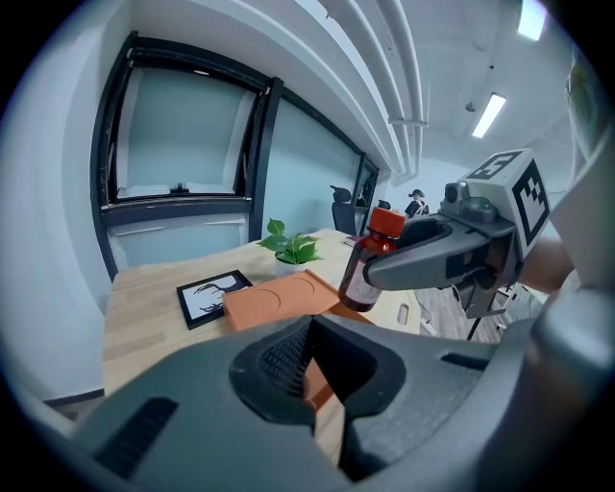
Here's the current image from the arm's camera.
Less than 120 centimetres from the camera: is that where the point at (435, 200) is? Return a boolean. False
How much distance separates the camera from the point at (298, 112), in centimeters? 98 centimetres.
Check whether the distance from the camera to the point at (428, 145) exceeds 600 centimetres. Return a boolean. False
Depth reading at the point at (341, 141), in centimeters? 154 centimetres.
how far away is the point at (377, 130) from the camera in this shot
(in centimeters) 143 centimetres.
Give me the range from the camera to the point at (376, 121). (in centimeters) 126 centimetres.
